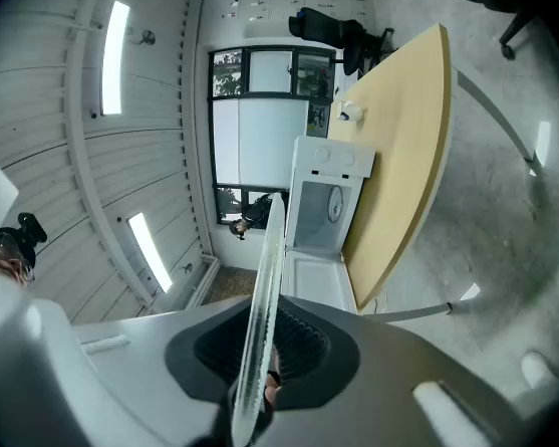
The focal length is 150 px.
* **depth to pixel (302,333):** 3 inches.
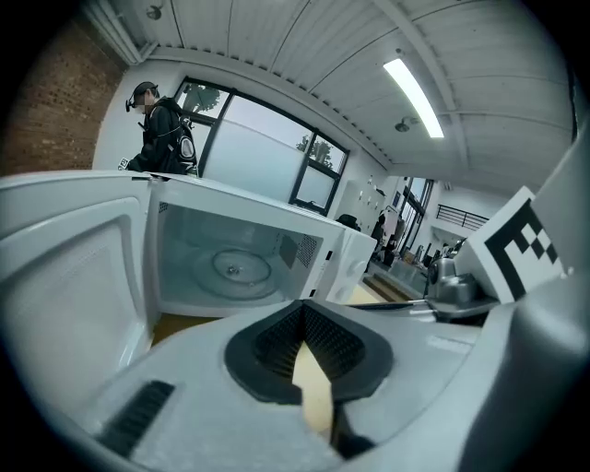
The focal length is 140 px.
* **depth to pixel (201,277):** 10 inches.
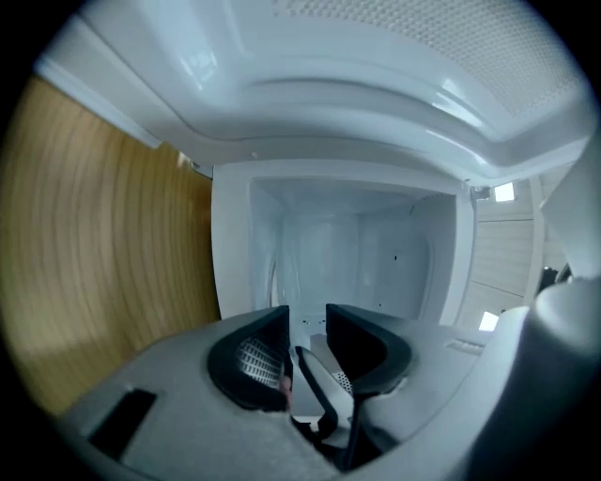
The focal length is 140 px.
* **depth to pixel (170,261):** 3 inches.
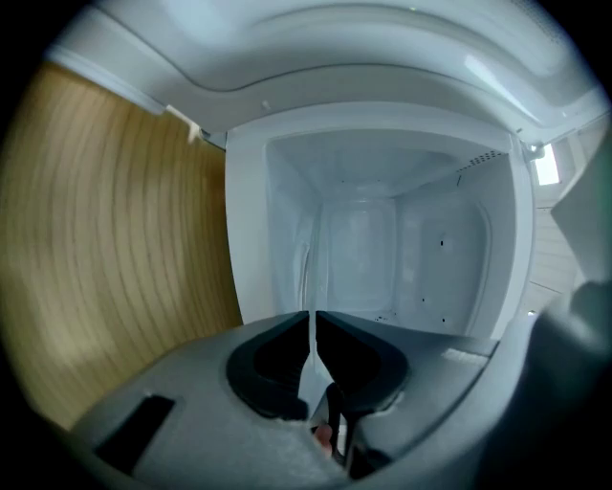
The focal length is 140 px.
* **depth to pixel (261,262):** 3 inches.
